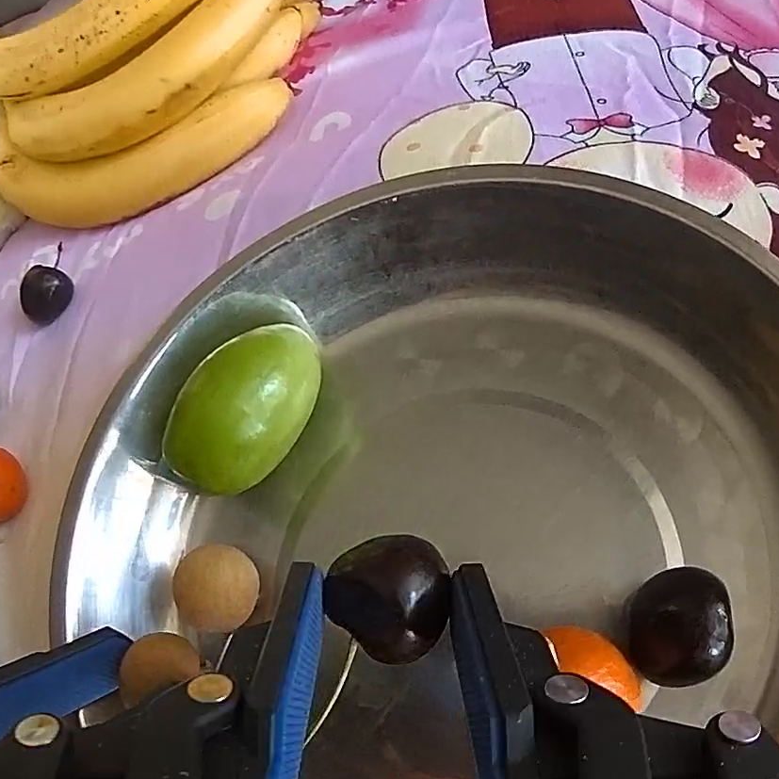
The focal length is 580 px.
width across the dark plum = 27 millimetres
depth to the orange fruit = 110 millimetres
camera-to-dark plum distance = 114 millimetres
